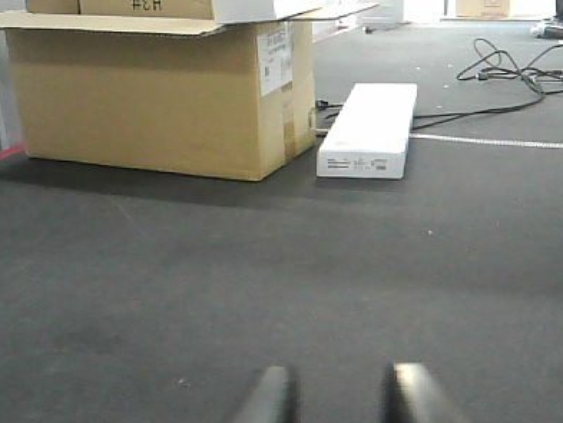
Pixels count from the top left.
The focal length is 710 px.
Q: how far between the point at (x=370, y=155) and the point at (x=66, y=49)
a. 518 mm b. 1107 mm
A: a.
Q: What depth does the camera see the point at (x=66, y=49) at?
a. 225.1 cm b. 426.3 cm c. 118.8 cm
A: c.
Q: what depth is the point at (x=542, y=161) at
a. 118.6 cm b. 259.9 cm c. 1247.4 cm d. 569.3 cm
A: a.
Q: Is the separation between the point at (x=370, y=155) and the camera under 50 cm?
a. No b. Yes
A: a.
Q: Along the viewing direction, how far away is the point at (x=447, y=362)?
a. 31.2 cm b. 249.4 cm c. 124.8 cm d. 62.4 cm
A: d.
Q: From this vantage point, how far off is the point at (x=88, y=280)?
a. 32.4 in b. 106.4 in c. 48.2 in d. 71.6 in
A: a.
